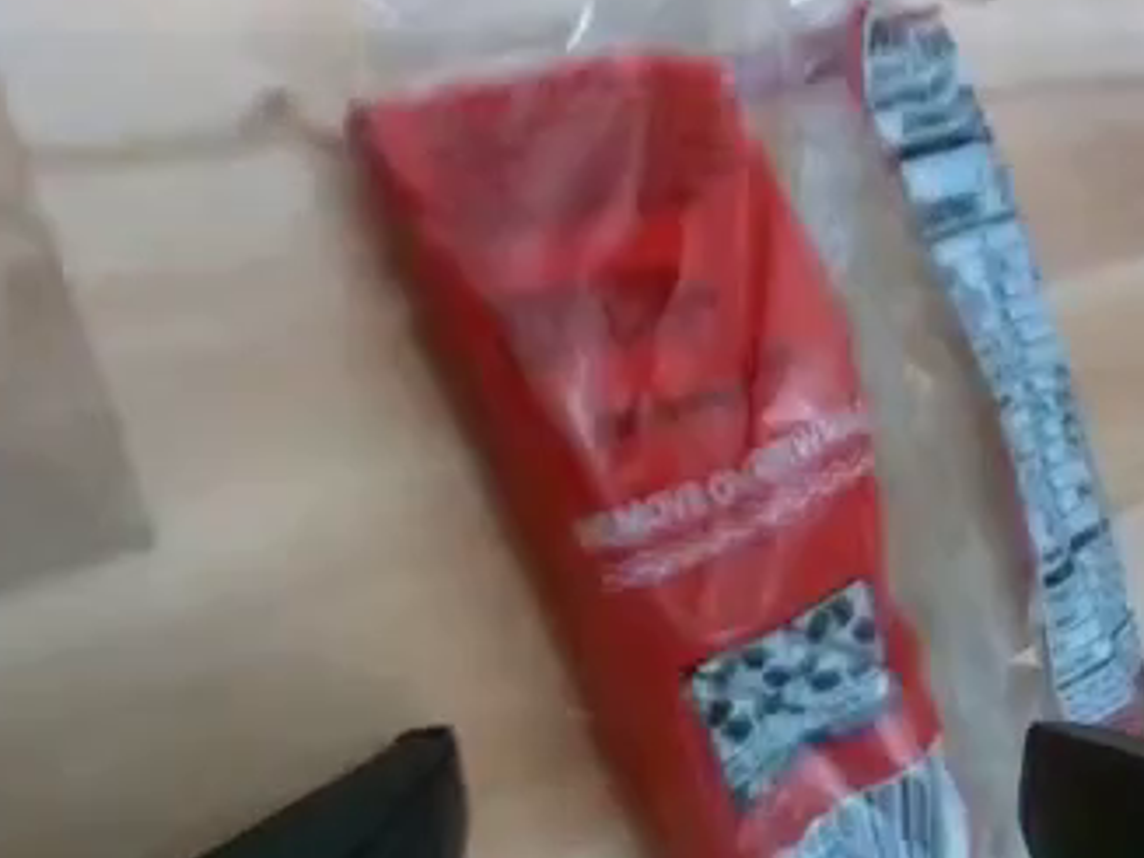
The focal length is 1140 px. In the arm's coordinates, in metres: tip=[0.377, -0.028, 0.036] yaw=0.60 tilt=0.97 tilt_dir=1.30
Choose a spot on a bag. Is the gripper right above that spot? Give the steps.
Bag: pixel (725, 576)
Spot straight below the gripper: (737, 785)
Offset right in the image ≈ 0.009 m
Offset up in the image ≈ 0.023 m
Image right, in the arm's axes = (cos(yaw), sin(yaw)) = (cos(0.60), sin(0.60)) = (0.825, 0.565)
Image up, in the arm's axes = (-sin(yaw), cos(yaw)) = (-0.565, 0.825)
Move = offset right * image right + offset up * image up = 0.009 * (0.825, 0.565) + 0.023 * (-0.565, 0.825) = (-0.006, 0.024) m
New position = tip + move = (0.377, -0.028) + (-0.006, 0.024) = (0.371, -0.004) m
Distance to move = sqrt((-0.006)^2 + 0.024^2) = 0.025 m
Lined up (within 0.02 m)? 0.025 >= 0.02, so no
